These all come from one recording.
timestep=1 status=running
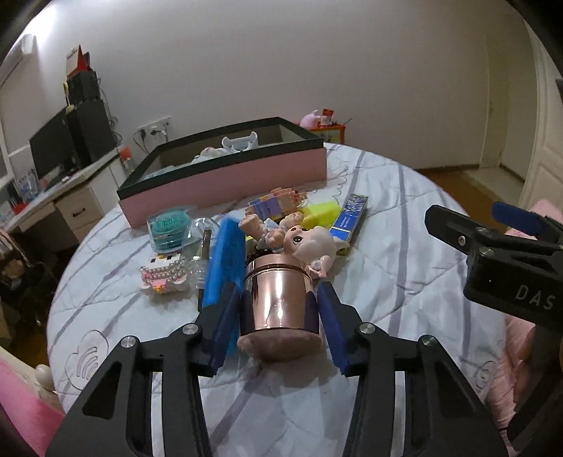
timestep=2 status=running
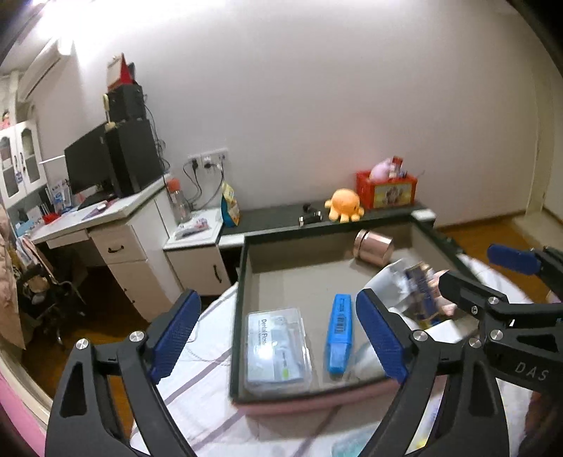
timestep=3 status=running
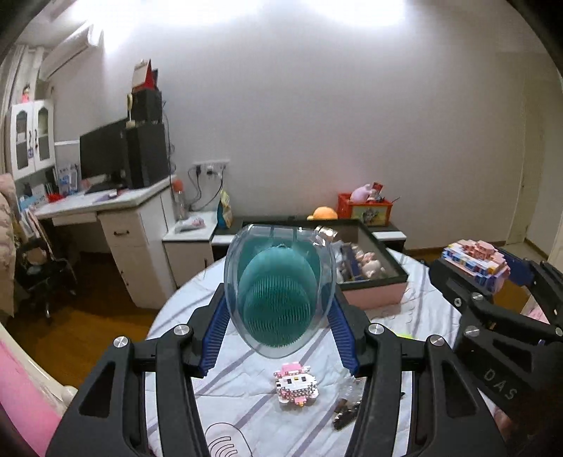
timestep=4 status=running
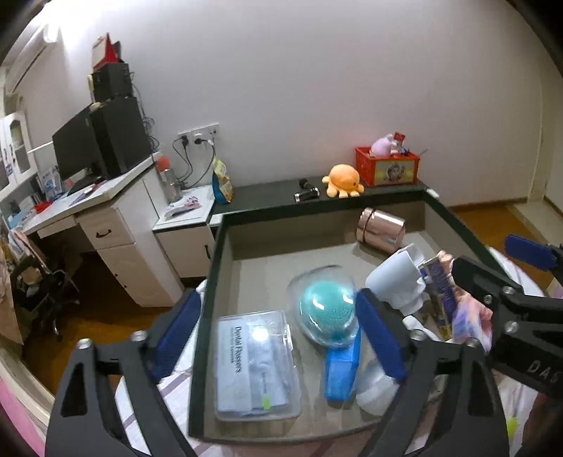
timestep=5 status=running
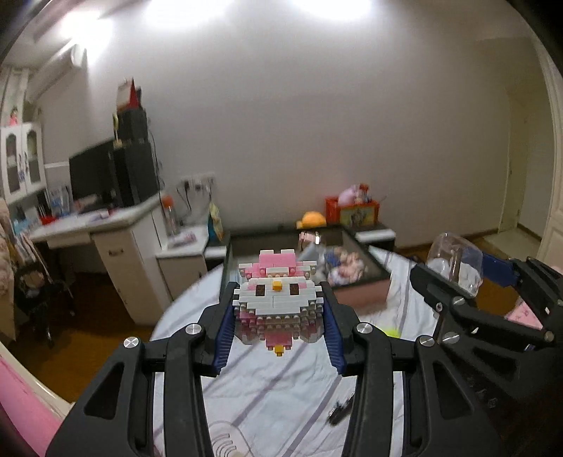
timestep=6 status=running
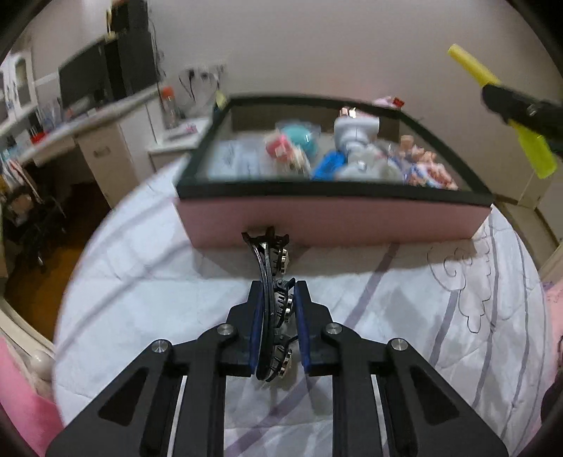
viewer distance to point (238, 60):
89 cm
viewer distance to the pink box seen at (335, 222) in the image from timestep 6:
15 cm
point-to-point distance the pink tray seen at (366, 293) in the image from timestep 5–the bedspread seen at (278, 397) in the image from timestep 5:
21 cm
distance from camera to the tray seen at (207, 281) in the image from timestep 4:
17 cm
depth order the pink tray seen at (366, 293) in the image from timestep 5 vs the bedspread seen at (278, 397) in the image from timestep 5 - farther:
the pink tray
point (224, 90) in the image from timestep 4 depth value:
91 cm
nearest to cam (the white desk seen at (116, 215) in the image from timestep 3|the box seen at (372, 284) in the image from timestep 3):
the box
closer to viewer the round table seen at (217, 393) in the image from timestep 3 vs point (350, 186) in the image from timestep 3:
the round table seen at (217, 393) in the image from timestep 3
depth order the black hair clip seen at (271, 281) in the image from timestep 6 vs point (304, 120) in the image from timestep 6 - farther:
point (304, 120) in the image from timestep 6
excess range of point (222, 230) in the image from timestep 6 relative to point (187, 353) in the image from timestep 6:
9 cm
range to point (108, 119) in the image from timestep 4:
64 cm
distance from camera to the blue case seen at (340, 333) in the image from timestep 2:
20 cm
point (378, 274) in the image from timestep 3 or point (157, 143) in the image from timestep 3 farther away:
point (157, 143) in the image from timestep 3
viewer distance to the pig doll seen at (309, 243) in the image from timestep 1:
14 cm
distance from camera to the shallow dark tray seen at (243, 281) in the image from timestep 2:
25 cm
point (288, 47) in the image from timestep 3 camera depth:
100 cm
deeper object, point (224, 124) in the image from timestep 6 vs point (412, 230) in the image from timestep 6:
point (224, 124) in the image from timestep 6
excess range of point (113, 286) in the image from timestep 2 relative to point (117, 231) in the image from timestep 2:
66 cm
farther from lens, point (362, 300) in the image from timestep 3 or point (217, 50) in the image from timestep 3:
point (217, 50) in the image from timestep 3
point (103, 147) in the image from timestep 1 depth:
89 cm
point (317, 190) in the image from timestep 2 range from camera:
127 cm
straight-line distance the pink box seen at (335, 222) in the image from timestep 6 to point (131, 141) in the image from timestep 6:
98 cm
